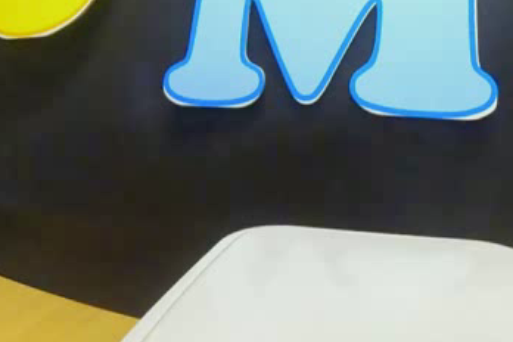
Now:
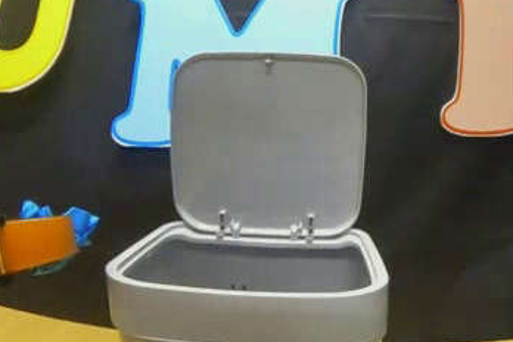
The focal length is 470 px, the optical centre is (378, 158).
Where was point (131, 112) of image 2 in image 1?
[190, 61]
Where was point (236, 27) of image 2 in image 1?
out of view
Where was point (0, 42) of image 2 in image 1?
out of view
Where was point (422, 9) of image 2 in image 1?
out of view
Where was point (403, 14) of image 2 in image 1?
out of view
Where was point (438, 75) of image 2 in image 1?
out of view
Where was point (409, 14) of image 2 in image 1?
out of view
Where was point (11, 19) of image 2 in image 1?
out of view
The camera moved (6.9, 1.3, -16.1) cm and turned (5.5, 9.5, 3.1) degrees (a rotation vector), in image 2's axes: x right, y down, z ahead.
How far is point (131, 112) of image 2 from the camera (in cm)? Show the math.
Match in image 1: (190, 61)
Lens distortion: too large to triangulate
Estimated depth ≈ 59.1 cm
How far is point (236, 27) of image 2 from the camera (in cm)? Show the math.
Match in image 1: out of view, so can't triangulate
Estimated depth ≈ 61.1 cm
